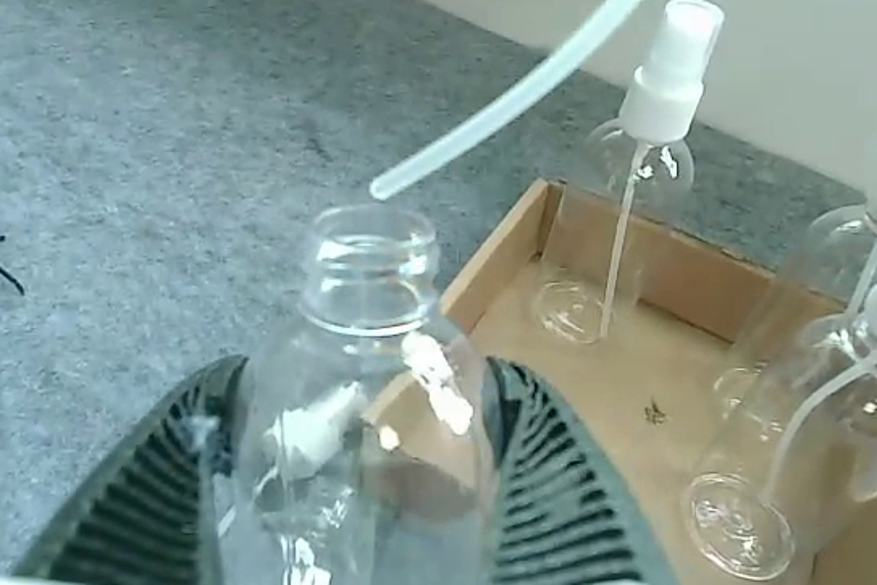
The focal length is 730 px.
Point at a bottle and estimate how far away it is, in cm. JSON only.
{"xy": [637, 172], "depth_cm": 24.9}
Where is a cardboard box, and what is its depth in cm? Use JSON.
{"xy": [701, 293], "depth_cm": 30.8}
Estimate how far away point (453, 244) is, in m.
0.342
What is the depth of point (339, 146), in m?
0.391
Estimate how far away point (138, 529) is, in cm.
8.5
